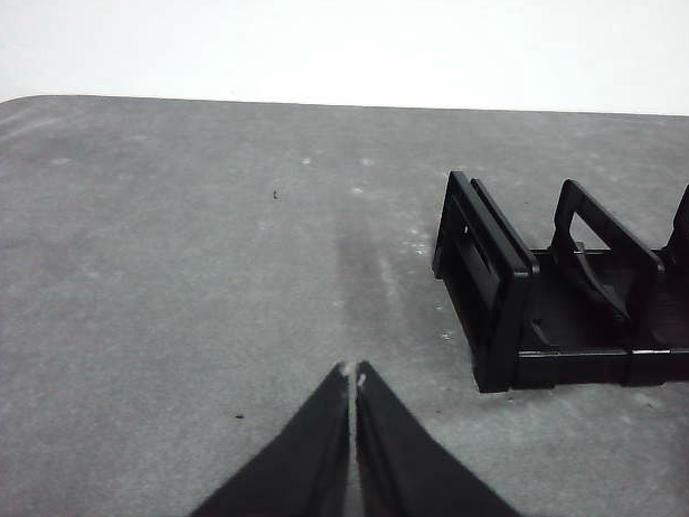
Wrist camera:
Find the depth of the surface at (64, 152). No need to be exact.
52 centimetres.

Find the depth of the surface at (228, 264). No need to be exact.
37 centimetres.

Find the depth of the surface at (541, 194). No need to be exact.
50 centimetres.

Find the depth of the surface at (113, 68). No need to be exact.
67 centimetres.

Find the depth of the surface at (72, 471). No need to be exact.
23 centimetres.

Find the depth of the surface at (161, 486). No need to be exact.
22 centimetres.

